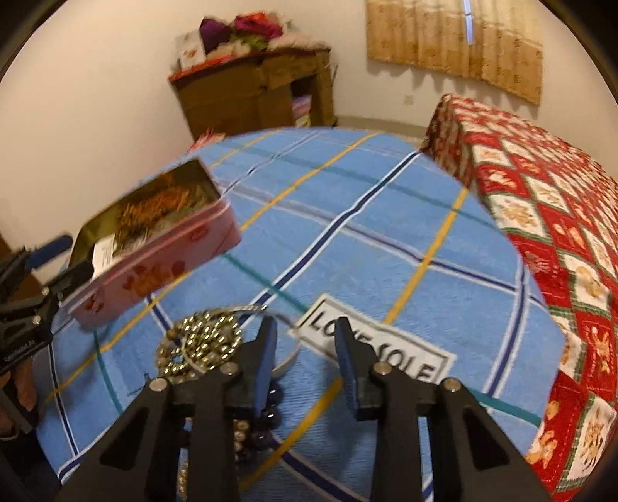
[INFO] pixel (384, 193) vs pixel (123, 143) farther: pixel (123, 143)
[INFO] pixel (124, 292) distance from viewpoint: 17 centimeters
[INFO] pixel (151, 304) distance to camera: 18 centimeters
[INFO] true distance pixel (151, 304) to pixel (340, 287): 16 centimeters
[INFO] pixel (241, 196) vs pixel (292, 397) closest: pixel (292, 397)
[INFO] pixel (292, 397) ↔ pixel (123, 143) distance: 134 centimeters
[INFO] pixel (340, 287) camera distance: 16 centimeters
